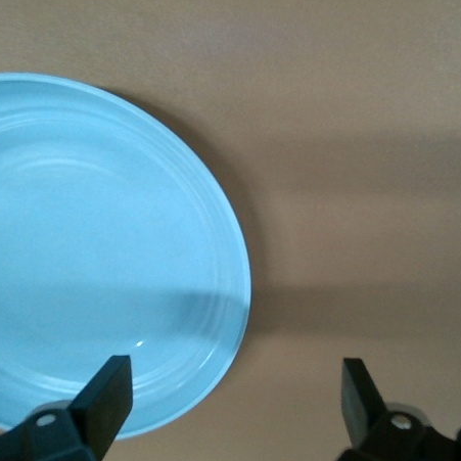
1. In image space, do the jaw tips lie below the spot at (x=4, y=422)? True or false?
False.
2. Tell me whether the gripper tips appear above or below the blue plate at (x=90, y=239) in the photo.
Below.
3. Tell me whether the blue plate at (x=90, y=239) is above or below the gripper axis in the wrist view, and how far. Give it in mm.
47 mm up.
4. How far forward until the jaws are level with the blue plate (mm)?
About 53 mm.
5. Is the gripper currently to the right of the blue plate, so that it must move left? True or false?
True
